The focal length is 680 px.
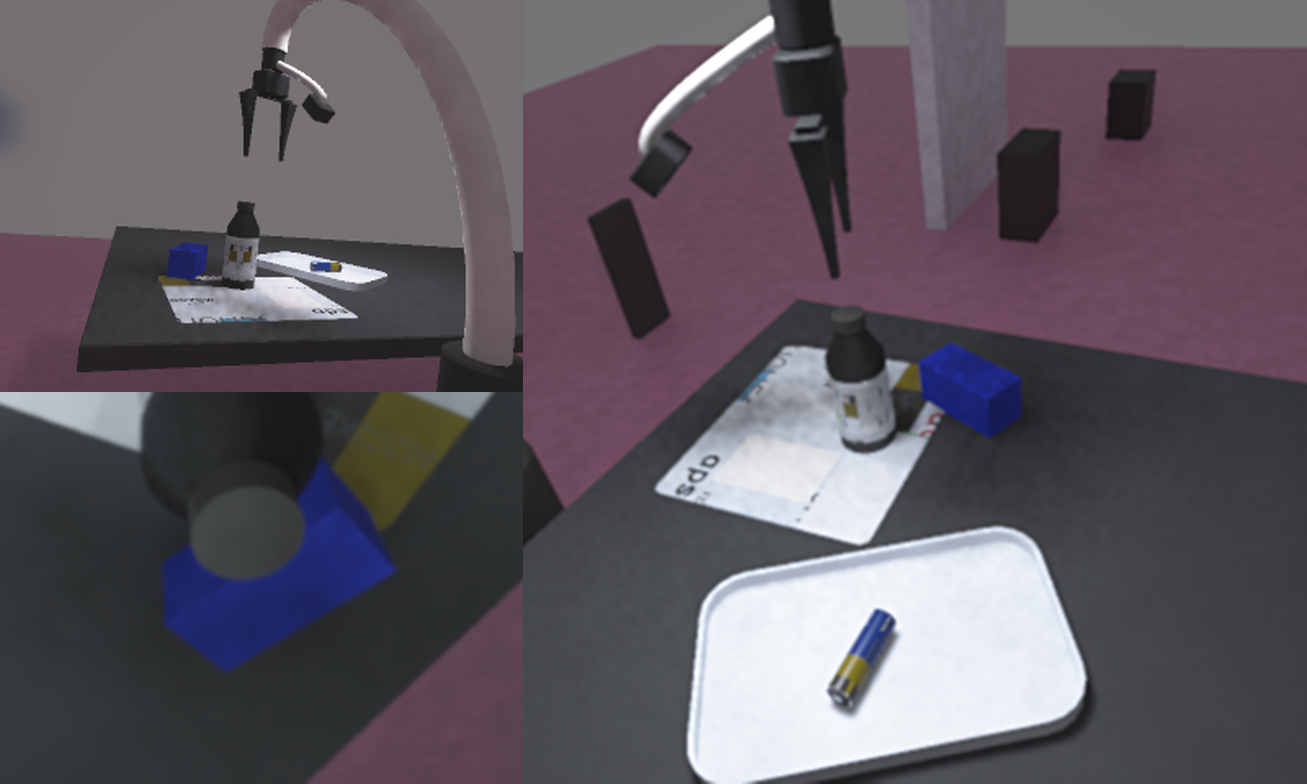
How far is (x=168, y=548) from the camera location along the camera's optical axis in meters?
0.36

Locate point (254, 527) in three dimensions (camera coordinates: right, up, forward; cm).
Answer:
(-0.2, 1.6, 18.2)

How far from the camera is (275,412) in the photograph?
7.73 inches

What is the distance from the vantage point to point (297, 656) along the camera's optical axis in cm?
42.9

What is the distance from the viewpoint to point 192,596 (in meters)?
0.33

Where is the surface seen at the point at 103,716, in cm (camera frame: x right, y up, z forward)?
(-10.5, -8.6, 44.3)

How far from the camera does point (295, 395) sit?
203 millimetres

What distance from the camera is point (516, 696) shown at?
156.4 cm

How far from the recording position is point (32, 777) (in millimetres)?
479

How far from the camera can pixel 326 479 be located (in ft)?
1.04

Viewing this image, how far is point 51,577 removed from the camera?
1.191 feet
